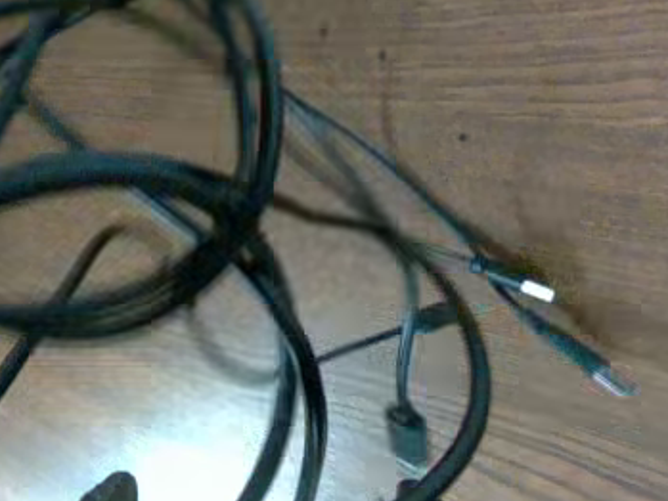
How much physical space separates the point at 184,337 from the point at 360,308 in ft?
0.432

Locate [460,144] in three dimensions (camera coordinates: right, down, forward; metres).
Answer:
(0.057, -0.048, 0.295)

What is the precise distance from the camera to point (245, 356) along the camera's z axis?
365 millimetres

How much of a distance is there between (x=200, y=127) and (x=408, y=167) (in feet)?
0.470

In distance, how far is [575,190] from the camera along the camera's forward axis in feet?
0.886

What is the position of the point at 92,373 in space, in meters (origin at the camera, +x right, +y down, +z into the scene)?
(-0.180, 0.092, 0.443)

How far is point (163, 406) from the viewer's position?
404 millimetres

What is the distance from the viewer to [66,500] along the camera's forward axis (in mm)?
467

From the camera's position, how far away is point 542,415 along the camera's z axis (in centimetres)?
27.7

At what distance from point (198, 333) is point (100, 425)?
5.06 inches

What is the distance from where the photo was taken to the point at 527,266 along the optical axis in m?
0.280

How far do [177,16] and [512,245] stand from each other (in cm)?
25.3

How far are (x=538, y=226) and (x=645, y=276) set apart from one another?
45 mm

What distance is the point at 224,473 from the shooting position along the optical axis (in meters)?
0.376

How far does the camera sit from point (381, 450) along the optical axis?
1.043 ft

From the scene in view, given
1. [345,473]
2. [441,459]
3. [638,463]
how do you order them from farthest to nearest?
[345,473]
[441,459]
[638,463]

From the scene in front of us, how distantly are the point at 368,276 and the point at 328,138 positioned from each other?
0.249 ft

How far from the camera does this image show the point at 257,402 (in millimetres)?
360

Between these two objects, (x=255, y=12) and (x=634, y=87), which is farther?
(x=255, y=12)

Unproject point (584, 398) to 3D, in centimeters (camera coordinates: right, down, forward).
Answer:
(10.4, 6.2, 26.8)

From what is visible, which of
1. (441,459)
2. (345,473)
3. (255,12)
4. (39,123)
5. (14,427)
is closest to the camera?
(441,459)

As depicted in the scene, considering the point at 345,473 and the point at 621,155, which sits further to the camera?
the point at 345,473

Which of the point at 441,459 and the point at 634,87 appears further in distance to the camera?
the point at 441,459
